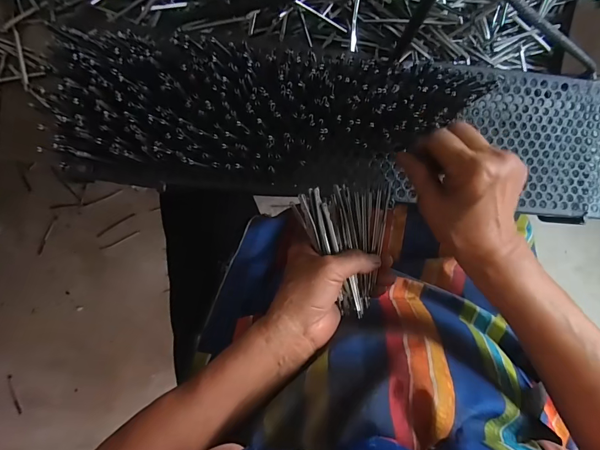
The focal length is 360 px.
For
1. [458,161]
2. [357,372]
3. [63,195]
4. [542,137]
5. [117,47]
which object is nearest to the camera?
[458,161]

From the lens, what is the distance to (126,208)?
95.6 centimetres

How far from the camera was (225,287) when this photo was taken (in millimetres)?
450

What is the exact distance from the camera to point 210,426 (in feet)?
0.965

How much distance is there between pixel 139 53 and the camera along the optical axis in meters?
0.321

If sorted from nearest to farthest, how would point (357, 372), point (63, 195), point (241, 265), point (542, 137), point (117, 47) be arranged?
point (357, 372) < point (117, 47) < point (542, 137) < point (241, 265) < point (63, 195)

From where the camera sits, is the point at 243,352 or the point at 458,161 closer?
the point at 458,161

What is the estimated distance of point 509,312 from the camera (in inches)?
10.68

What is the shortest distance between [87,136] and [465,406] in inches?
14.52

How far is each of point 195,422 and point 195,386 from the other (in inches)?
1.01

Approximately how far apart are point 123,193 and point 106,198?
0.143 ft

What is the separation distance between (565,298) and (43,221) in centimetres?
108.4

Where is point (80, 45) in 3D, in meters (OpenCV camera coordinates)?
(-0.177, -0.147, 0.323)

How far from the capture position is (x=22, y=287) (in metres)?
0.977

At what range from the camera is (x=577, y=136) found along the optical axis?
355 millimetres

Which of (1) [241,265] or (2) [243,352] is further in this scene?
(1) [241,265]

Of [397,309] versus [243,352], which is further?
[397,309]

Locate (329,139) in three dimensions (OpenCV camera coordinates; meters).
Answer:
(0.032, -0.084, 0.358)

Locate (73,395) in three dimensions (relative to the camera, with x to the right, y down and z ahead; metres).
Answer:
(-0.561, 0.430, 1.002)

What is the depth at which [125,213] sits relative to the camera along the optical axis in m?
0.959

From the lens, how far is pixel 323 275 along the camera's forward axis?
306 millimetres

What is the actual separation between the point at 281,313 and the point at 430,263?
22.7 cm

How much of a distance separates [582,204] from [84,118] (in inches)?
19.13
